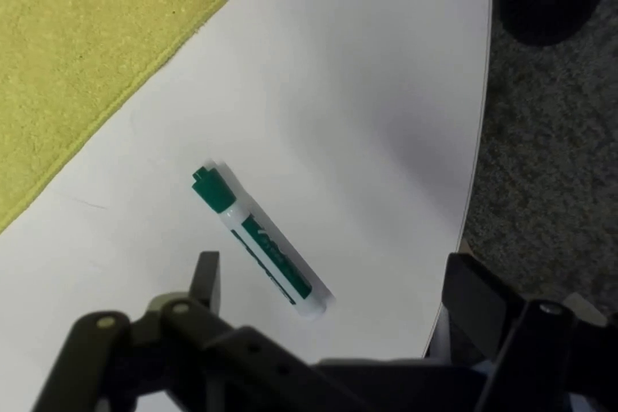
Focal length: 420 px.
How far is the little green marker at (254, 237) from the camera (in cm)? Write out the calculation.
Actual size: about 12.0 cm
Opposite edges: (197, 170), (320, 314)
Apparent size = sqrt((320 - 197)^2 + (314 - 170)^2) = 189 px
Depth = focal length * actual size / apparent size = 420 * 12.0 / 189 = 26.7 cm
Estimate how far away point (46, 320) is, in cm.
29.0
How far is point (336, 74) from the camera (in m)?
0.246
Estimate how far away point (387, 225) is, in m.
0.270
